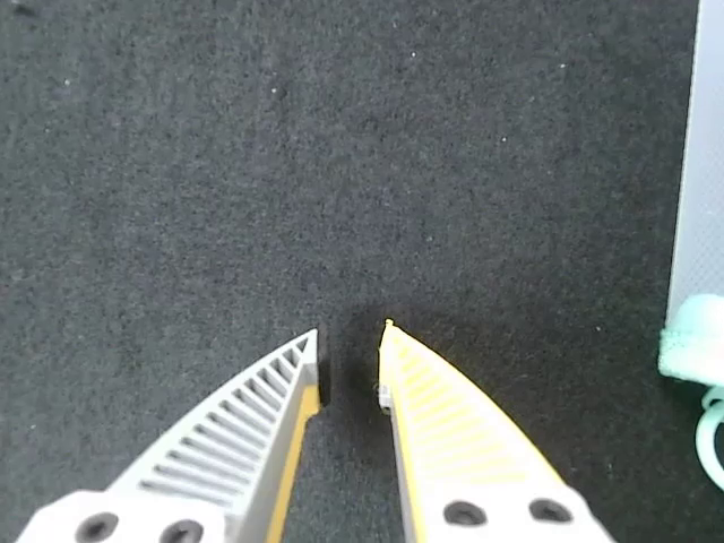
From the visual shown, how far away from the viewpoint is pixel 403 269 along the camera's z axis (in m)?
0.156

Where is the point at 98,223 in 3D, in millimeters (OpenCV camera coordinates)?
(-80, -13, 164)

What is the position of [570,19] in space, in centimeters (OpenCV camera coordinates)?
(6.6, -7.3, 15.4)

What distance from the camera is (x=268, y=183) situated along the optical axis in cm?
16.1

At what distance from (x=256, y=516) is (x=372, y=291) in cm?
8.3

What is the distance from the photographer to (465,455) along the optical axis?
8.8cm

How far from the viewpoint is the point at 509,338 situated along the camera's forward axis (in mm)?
153

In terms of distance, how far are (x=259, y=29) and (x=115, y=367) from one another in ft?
0.379

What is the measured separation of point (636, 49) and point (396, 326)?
0.356ft

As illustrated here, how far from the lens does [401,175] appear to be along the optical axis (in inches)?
6.19

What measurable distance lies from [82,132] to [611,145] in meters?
0.163

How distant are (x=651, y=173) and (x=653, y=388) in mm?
62

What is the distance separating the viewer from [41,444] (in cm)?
16.5

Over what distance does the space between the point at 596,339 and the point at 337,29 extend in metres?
0.122

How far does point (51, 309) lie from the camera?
16.5cm

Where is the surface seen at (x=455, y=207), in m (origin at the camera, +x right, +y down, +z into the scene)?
(0.032, -0.017, 0.155)

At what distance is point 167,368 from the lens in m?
0.162

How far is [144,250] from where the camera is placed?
0.535 feet
